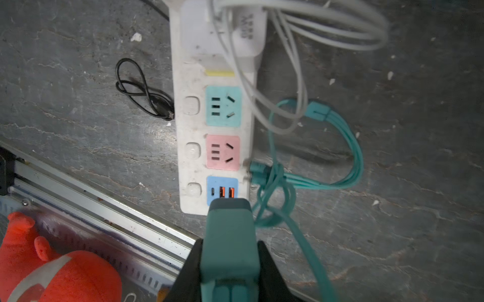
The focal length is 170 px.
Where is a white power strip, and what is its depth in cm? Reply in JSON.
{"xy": [205, 121], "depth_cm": 16.6}
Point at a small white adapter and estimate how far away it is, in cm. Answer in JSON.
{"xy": [200, 44], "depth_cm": 9.9}
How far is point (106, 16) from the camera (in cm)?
18.0
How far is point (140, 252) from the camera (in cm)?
26.1
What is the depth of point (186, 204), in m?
0.194
